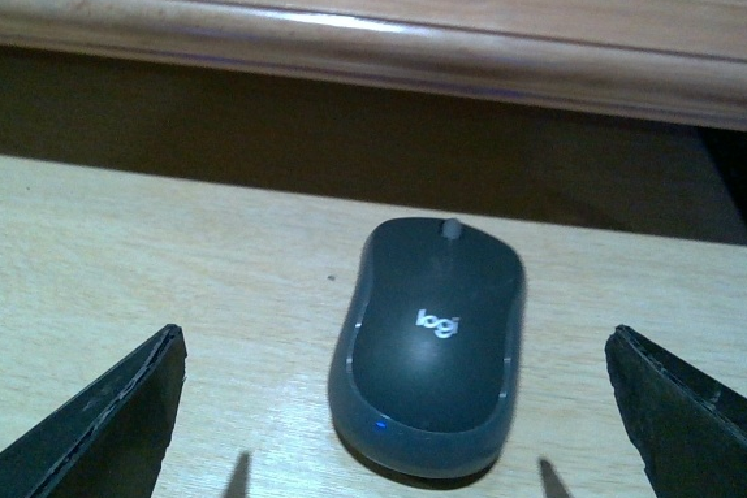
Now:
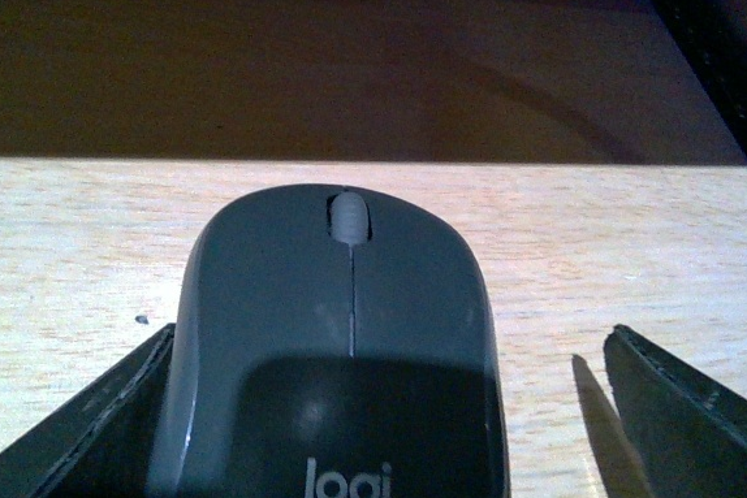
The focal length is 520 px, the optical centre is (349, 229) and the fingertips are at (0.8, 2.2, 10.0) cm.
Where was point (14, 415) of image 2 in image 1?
[268, 309]
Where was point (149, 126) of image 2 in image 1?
[346, 181]
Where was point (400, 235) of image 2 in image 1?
[477, 241]
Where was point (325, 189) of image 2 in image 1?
[441, 219]
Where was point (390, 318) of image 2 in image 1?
[468, 269]
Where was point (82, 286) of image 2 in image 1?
[302, 257]
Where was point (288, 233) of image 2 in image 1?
[418, 232]
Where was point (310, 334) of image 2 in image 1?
[426, 267]
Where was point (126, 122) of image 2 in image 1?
[334, 178]
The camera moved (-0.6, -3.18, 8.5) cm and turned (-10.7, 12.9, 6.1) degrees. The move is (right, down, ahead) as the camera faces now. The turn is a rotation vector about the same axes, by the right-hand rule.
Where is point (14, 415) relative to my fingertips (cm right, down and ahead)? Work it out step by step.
Same point in image 1: (268, 309)
Lens distortion: small
Corrected for the turn = (268, 309) rotated by (10.7, -12.9, -6.1) degrees = (148, 228)
Parallax in y = 228 - 415 = -187 px
Pixels from centre = 228 - 229 = -1 px
Depth = (focal length * move down - pixels from centre * move ahead) / parallax = (520 * (-3.18) - (-1) * 8.5) / (-187) = (-1653.6 - (-8.5)) / (-187) = -1645.1 / (-187) = 8.8 cm
Right of the camera = (x - centre x) * depth / focal length = (14 - 349) * 8.8 / 520 = -5.7 cm
Down from the camera = (y - centre y) * depth / focal length = (415 - 229) * 8.8 / 520 = 3.1 cm
From the fingertips = (right, down, depth) - fingertips = (-5.7, 3.1, 8.8) - (0.8, 2.2, 10.0) = (-6.5, 0.9, -1.2) cm
Between the fingers? no
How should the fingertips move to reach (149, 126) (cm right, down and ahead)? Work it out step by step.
Same point in image 1: (346, 181)
Lens distortion: small
Corrected for the turn = (346, 181) rotated by (10.7, -12.9, -6.1) degrees = (213, 84)
Parallax in x = 213 - 149 = 64 px
Pixels from centre = 213 - 349 = -136 px
Depth = (focal length * move right - pixels from centre * move ahead) / parallax = (520 * (-0.6) - (-136) * 8.5) / 64 = (-312 - (-1156)) / 64 = 844 / 64 = 13.2 cm
Right of the camera = (x - centre x) * depth / focal length = (149 - 349) * 13.2 / 520 = -5.1 cm
Down from the camera = (y - centre y) * depth / focal length = (126 - 229) * 13.2 / 520 = -2.6 cm
From the fingertips = (right, down, depth) - fingertips = (-5.1, -2.6, 13.2) - (0.8, 2.2, 10.0) = (-5.9, -4.8, 3.2) cm
Between the fingers? no
